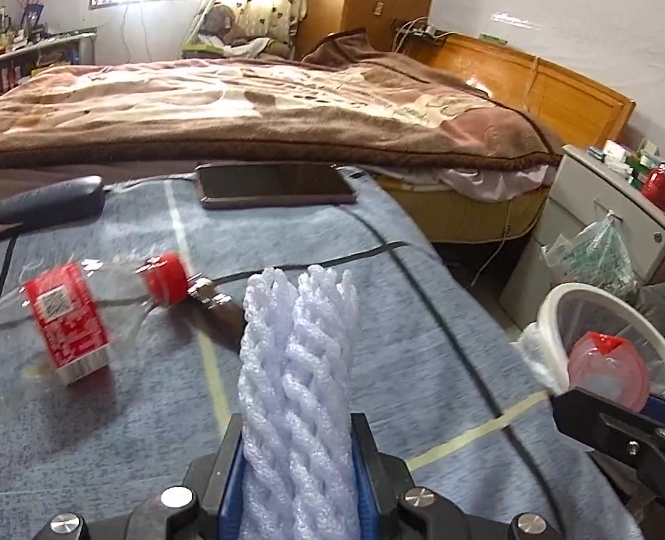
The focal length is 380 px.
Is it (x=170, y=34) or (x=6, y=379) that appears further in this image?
(x=170, y=34)

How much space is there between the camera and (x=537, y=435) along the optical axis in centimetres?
19.3

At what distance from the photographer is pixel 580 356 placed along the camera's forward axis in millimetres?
148

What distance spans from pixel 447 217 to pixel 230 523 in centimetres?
90.9

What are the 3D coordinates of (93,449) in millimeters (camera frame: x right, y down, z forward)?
(-116, 84, 143)

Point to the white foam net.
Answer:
(296, 427)

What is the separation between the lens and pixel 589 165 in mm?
808

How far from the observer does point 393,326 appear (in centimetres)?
25.0

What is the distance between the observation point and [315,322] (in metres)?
0.12

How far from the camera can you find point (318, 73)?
163.8cm

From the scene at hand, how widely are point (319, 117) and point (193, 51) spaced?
1774 millimetres

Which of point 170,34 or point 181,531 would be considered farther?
point 170,34

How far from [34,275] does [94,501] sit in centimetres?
18.9

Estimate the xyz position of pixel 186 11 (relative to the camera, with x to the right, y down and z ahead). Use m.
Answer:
(-0.925, -1.848, 2.060)

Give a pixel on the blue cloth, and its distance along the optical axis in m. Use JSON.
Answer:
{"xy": [117, 458], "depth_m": 0.143}

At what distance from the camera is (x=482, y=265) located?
3.735 feet

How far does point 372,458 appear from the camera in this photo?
0.293 ft

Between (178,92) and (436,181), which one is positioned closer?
(436,181)

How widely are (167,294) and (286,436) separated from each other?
0.472 ft
